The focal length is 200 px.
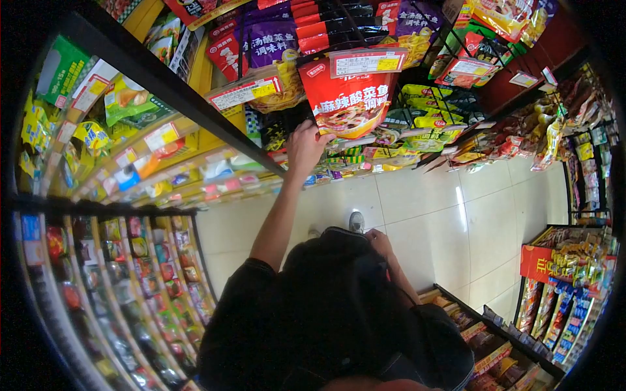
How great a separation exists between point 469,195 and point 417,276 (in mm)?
883

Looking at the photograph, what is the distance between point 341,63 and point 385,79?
0.164 m

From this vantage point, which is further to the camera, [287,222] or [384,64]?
[287,222]

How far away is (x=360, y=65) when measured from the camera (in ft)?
0.694

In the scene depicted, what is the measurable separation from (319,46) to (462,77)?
44.1cm

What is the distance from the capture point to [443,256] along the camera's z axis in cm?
145.6

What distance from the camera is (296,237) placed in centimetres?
147.5

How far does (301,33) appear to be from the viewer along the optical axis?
0.916 ft

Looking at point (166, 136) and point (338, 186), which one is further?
point (338, 186)

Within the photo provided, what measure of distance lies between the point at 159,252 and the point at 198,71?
1322mm

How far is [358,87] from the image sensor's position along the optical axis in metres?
0.327

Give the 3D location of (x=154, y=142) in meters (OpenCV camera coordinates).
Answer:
(-0.336, -0.101, 0.295)

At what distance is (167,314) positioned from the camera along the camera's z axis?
83.5 centimetres

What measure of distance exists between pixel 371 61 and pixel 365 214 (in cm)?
139.1

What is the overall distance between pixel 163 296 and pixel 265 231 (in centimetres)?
116.9

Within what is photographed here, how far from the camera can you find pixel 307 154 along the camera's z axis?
438mm

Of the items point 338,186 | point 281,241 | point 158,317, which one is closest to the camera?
point 281,241

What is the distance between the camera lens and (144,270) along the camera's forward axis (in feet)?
2.788

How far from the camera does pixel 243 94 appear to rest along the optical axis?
0.228 m

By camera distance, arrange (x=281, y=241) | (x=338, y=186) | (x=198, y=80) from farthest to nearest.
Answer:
1. (x=338, y=186)
2. (x=281, y=241)
3. (x=198, y=80)

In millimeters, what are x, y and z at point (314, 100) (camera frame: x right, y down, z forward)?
(-9, -172, 353)

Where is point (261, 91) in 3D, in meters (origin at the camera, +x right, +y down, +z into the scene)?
(-0.076, -0.131, 0.232)

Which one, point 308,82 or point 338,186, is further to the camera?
point 338,186
